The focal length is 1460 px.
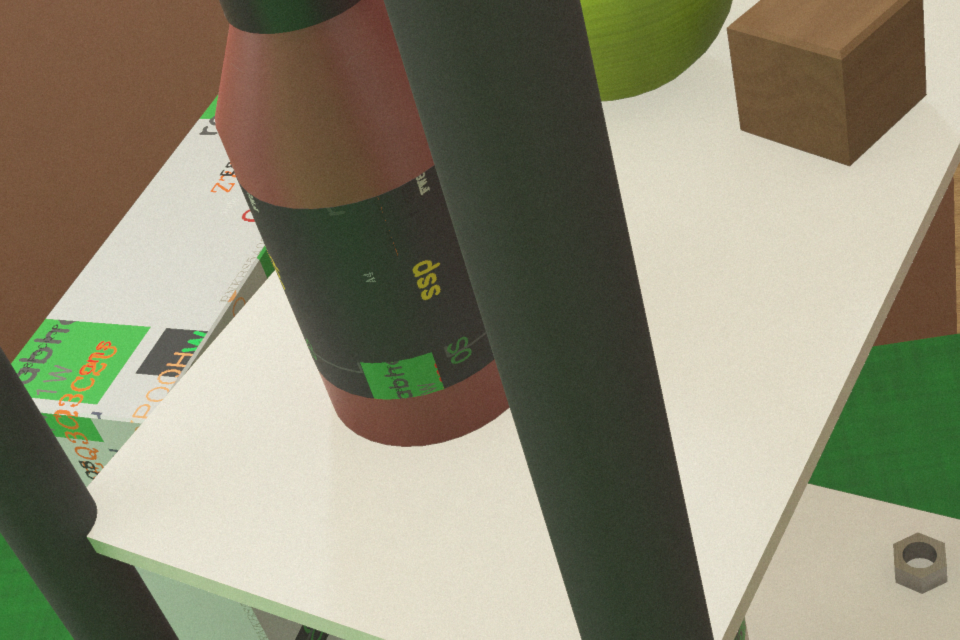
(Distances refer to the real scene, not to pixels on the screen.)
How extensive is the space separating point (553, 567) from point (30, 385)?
0.216 meters

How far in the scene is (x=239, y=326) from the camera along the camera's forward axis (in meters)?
0.363

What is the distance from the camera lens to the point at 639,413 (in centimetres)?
18.8

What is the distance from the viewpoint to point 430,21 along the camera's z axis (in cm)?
14.8

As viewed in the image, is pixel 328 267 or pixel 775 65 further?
pixel 775 65

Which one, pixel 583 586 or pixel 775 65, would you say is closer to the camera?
pixel 583 586

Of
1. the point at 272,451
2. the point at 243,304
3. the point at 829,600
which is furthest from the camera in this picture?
the point at 829,600

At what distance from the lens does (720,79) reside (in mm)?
394

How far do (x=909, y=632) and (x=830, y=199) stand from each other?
10.25 inches

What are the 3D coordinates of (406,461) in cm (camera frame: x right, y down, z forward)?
(-1.6, 3.1, 31.5)

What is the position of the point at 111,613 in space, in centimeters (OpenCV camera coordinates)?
(-8.4, 6.7, 33.3)

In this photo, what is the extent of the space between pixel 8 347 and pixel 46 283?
8.1 cm

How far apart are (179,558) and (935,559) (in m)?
0.353

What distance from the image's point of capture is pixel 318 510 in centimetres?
31.0

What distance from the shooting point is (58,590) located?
1.064ft

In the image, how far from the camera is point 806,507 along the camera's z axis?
1.976 feet

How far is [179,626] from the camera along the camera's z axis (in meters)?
0.494

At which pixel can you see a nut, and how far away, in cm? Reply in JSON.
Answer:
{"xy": [924, 551], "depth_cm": 56.7}
